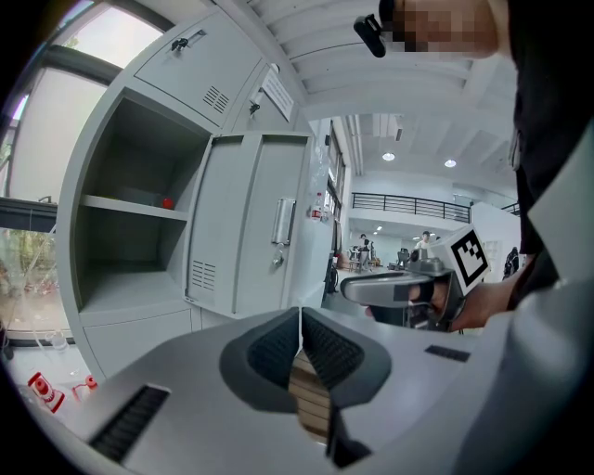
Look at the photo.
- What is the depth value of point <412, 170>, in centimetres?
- Maybe 433.1 cm.
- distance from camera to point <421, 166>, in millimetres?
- Maybe 3961 mm.
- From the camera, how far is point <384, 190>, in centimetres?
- Roughly 477.0 cm.
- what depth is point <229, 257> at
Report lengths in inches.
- 11.7 in from the camera.
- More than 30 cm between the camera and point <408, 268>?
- no
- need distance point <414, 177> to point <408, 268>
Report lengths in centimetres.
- Approximately 638.9 cm.
